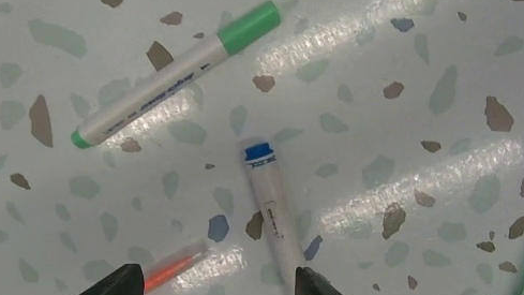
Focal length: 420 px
Q1. Measure how far the green-capped white marker is from the gripper's fingertips. I need it in cm. Use a full sentence.
A1. The distance from the fingertips to the green-capped white marker is 10.9cm.

Q2. Which is nearer the gripper: the thin orange pen @ (173, 266), or the white blue-capped pen @ (271, 205)? Use a full sentence.
A2. The fingertips lie closer to one of the thin orange pen @ (173, 266) and the white blue-capped pen @ (271, 205): the white blue-capped pen.

